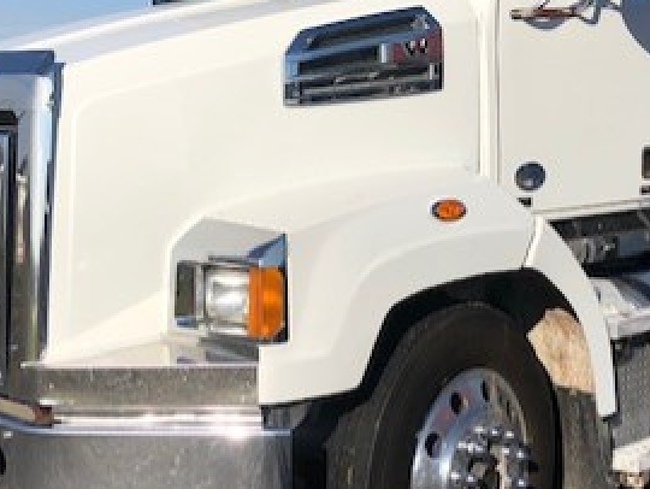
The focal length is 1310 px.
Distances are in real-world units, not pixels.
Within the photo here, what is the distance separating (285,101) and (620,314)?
57.0 inches

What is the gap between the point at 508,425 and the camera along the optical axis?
420 cm

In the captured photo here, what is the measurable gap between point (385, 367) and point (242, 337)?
503mm

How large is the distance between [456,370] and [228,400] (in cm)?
81

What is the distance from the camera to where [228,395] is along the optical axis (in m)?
3.53

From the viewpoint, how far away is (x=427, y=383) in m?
3.88

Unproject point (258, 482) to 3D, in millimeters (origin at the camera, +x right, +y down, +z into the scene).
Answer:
(-177, 636, 3577)

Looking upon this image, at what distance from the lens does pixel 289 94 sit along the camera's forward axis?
4062mm

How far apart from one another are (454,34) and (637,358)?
1383 millimetres

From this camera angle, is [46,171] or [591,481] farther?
[591,481]

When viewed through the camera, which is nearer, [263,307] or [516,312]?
[263,307]

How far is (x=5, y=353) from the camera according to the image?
3.72 meters

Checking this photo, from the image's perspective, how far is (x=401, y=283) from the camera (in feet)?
12.2

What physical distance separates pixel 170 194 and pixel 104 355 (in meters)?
0.50

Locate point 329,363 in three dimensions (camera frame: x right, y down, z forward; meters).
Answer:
(0.01, 0.32, 3.56)

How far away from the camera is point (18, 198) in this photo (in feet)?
12.0

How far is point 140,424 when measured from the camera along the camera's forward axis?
3.57 meters

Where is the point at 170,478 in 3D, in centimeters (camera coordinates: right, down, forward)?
(-41, 63, 359)

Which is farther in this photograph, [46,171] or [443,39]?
[443,39]

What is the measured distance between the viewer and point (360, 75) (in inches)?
165

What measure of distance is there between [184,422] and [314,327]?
1.42 feet
